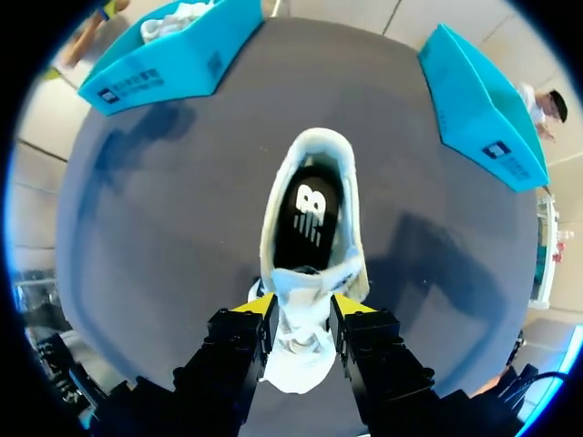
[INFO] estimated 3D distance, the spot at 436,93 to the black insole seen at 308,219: 38 cm.
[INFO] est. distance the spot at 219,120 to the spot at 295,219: 20 cm.
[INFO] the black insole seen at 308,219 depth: 19 cm.
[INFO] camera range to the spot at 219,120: 24 cm.
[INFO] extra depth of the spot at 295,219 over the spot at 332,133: 7 cm.
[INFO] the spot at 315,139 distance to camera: 13 cm.
